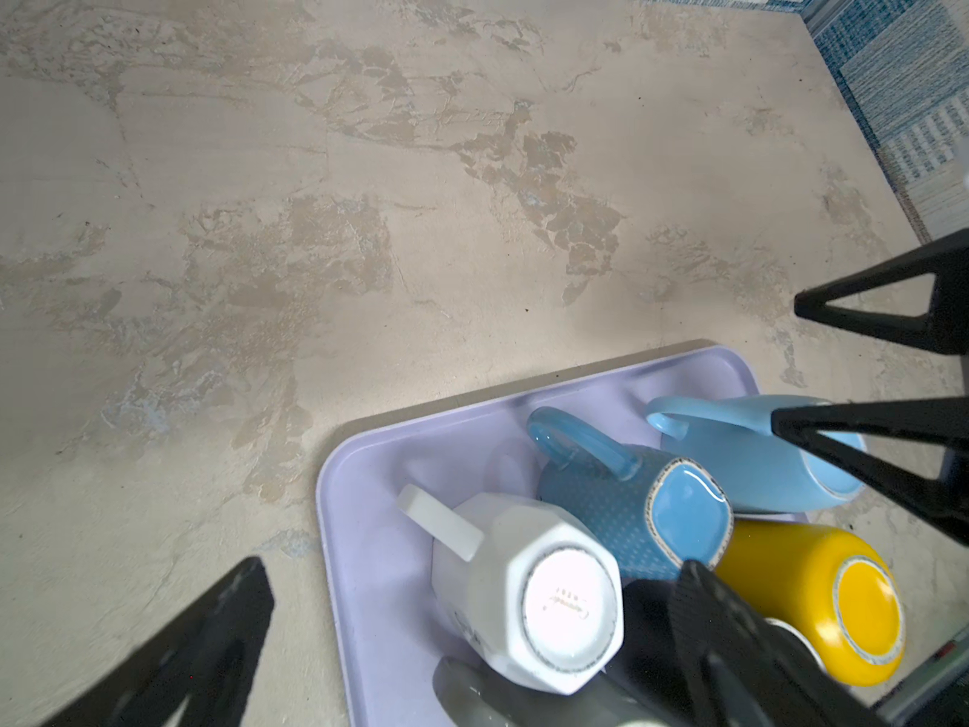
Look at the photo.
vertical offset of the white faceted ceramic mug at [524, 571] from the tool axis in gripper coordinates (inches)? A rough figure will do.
You'd move 3 inches down.
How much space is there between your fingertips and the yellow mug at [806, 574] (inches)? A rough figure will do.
It measures 10 inches.
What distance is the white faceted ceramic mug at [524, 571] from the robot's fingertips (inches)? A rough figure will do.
My estimate: 3 inches.
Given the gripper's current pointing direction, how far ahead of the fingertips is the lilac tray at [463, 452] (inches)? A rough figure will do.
About 7 inches.
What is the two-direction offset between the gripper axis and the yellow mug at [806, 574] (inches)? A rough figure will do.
Go 8 inches right and 5 inches down.
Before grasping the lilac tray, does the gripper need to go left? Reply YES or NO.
YES
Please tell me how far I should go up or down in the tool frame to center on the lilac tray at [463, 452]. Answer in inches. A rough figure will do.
Go 4 inches down.
